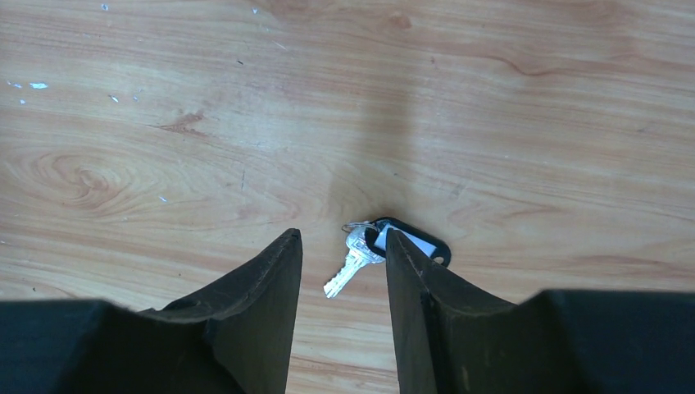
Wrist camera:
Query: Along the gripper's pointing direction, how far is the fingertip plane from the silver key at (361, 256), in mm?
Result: 14 mm
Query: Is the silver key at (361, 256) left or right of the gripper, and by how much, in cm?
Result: Right by 1.5 cm
